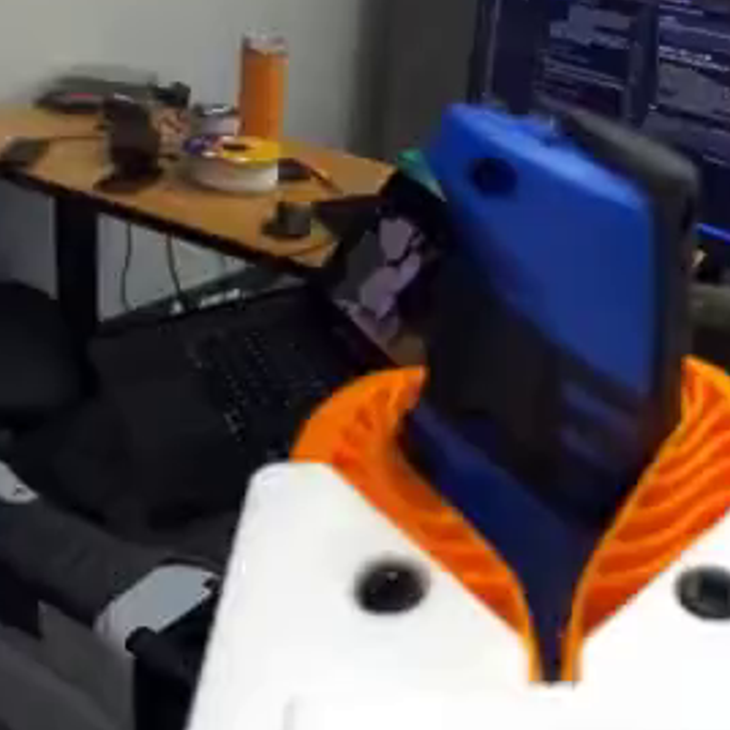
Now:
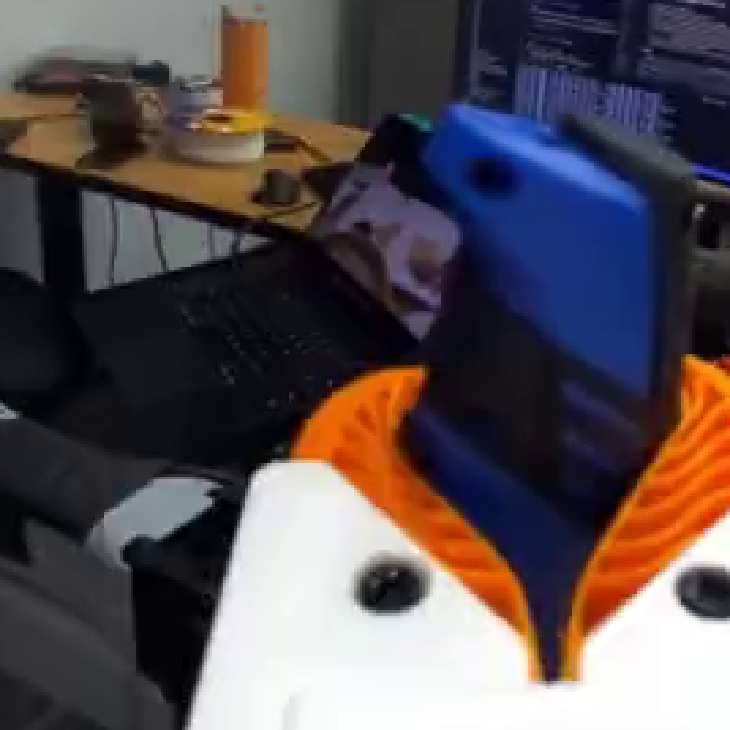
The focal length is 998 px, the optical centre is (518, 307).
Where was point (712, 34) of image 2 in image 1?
[716, 95]
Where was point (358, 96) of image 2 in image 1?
[373, 127]
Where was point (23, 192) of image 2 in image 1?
[42, 212]
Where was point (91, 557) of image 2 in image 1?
[98, 642]
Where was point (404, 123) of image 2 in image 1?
[411, 181]
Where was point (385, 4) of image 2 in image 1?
[403, 29]
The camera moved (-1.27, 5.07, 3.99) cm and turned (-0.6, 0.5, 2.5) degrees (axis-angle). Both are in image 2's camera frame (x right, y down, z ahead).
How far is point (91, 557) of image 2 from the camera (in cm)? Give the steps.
In image 1: (98, 642)
Lens distortion: small
Corrected for the turn = (98, 642) rotated by (0.6, -0.5, -2.5) degrees = (104, 650)
Parallax in y = 650 − 557 = 93 px
Pixels from centre = 650 − 307 = 343 px
Depth = (focal length × move down − pixels from centre × move ahead) / parallax = (998 × 5.07 − 343 × 3.99) / 93 = (5059.86 − 1368.57) / 93 = 3691.29 / 93 = 39.7 cm
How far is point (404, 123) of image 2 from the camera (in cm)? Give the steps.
In image 1: (411, 181)
Lens distortion: small
Corrected for the turn = (411, 181) rotated by (0.6, -0.5, -2.5) degrees = (396, 175)
Parallax in y = 175 − 123 = 52 px
Pixels from centre = 175 − 307 = -132 px
Depth = (focal length × move down − pixels from centre × move ahead) / parallax = (998 × 5.07 − (-132) × 3.99) / 52 = (5059.86 − (-526.68)) / 52 = 5586.54 / 52 = 107.4 cm
